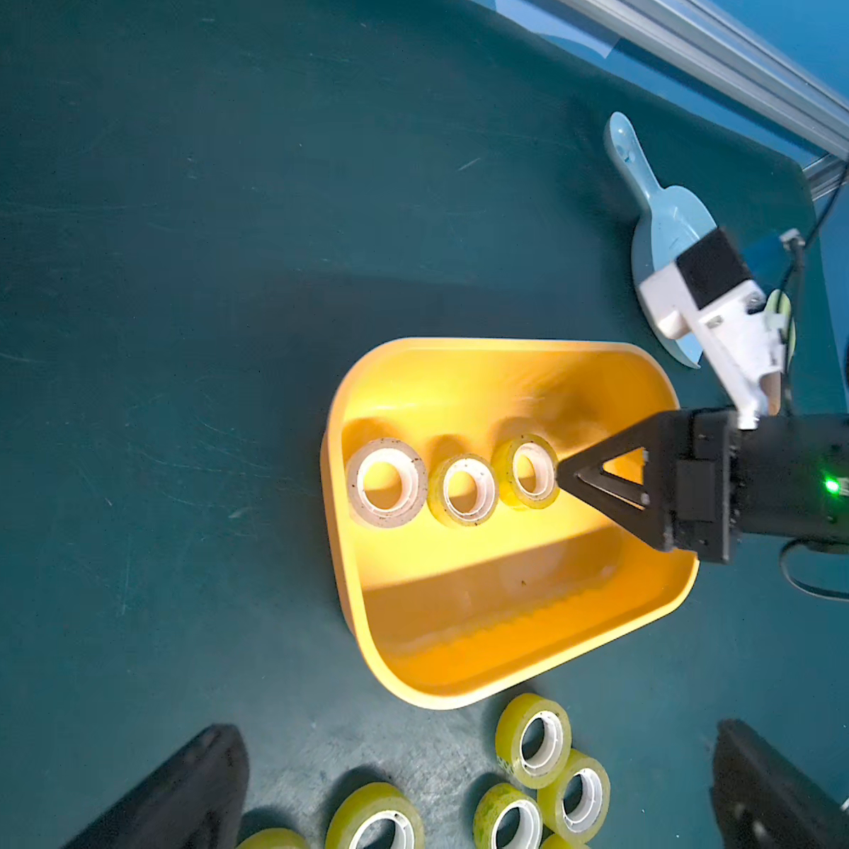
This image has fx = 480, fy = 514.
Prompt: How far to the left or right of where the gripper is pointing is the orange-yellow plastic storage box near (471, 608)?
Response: 0.6 cm to the left

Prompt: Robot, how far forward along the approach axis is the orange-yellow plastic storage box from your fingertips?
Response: 16.0 cm

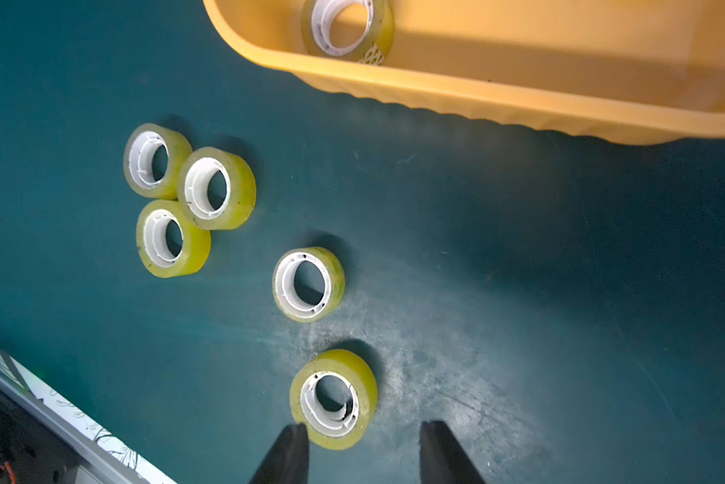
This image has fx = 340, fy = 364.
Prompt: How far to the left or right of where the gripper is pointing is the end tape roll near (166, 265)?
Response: 12.6 cm to the left

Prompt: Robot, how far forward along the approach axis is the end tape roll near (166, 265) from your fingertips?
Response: 13.6 cm

